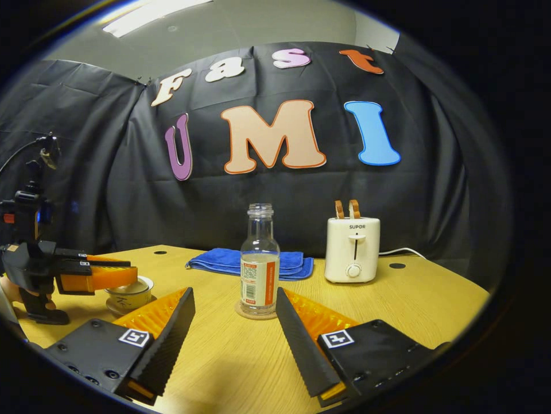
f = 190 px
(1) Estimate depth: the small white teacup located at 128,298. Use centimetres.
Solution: 16.6 centimetres
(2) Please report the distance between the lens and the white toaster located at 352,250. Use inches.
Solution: 13.2 inches
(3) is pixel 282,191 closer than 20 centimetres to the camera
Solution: no
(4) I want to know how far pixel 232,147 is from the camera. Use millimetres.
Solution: 593 millimetres
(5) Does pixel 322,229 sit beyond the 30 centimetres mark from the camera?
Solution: yes
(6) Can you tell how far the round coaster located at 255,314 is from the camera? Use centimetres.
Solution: 22.9 centimetres
